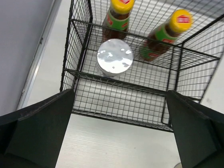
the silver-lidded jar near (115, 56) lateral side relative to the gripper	Left
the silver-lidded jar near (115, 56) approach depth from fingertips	9.7 cm
